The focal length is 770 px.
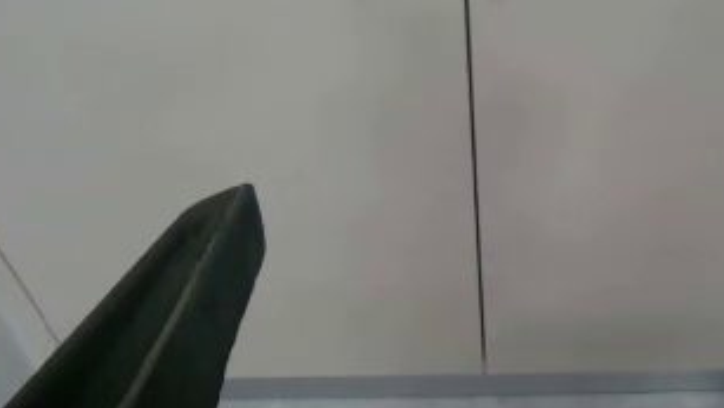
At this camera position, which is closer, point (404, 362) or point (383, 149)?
point (383, 149)

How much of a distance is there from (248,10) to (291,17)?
0.026 metres

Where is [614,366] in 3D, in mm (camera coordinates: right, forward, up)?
(249, 727, -161)

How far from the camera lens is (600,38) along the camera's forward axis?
496 mm

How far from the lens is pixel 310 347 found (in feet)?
2.433

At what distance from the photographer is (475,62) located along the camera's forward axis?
52.0cm

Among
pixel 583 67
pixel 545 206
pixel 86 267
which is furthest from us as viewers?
pixel 86 267

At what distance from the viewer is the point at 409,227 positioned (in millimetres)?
626

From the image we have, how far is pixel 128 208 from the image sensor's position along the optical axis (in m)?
0.636

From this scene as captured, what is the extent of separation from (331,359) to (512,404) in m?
0.228

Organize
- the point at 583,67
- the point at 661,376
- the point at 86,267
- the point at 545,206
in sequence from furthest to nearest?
the point at 661,376 → the point at 86,267 → the point at 545,206 → the point at 583,67

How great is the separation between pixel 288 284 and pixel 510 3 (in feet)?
1.044

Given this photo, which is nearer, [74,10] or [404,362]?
[74,10]

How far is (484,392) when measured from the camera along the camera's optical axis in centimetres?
85.4

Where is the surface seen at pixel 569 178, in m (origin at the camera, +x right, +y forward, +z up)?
(0.159, 0.577, 0.020)

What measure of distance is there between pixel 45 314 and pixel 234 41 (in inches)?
13.60

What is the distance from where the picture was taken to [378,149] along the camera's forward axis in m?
0.577

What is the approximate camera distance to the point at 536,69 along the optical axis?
51.7 cm

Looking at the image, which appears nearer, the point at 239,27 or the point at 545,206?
the point at 239,27

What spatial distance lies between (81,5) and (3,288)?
30.0cm

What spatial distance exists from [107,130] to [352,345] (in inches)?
11.48

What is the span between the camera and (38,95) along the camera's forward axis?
0.570m

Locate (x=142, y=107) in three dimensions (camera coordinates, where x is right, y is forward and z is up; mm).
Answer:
(-148, 570, 66)
